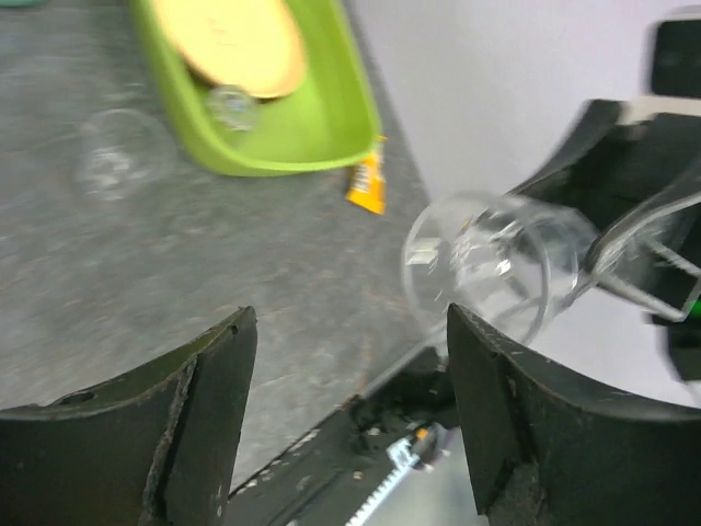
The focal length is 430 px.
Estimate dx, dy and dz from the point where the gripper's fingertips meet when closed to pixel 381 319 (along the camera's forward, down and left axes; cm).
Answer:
(46.5, 6.0, -3.7)

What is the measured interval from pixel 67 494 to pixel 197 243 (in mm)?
413

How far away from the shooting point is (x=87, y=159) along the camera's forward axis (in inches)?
15.38

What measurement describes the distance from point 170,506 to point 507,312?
0.115 meters

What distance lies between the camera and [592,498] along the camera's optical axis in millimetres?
62

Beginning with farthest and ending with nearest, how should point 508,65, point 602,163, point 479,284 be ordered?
point 508,65
point 602,163
point 479,284

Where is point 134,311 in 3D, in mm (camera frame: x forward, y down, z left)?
(387, 43, 202)

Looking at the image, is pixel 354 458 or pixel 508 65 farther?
pixel 508 65

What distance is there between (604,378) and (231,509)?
0.629 meters

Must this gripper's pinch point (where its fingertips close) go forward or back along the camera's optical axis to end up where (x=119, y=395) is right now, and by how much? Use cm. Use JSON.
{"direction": "back", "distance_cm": 7.1}

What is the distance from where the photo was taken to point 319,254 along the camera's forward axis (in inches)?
22.11

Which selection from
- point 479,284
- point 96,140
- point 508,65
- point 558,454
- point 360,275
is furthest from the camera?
point 508,65

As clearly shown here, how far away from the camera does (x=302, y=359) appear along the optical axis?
1.647 feet

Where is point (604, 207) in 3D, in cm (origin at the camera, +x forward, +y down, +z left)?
(23.9, -3.2, -13.8)

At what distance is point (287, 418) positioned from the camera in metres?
0.469

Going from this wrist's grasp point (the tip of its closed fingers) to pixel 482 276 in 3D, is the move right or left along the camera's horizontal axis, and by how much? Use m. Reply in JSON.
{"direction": "right", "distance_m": 0.046}

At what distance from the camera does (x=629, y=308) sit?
0.671 m

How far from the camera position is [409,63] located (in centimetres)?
77.4

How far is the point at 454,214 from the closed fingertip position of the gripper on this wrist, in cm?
5.2

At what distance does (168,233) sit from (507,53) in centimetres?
57.6

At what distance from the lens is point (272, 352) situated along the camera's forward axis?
47.6 cm

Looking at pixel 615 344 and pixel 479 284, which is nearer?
pixel 479 284

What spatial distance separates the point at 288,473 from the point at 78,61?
461 mm

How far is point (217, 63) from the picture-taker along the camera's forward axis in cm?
49.6

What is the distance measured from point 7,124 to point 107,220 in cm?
10.6

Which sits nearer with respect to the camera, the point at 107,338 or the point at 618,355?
the point at 107,338

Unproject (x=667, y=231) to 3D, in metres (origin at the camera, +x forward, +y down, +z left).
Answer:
(0.199, -0.015, -0.145)
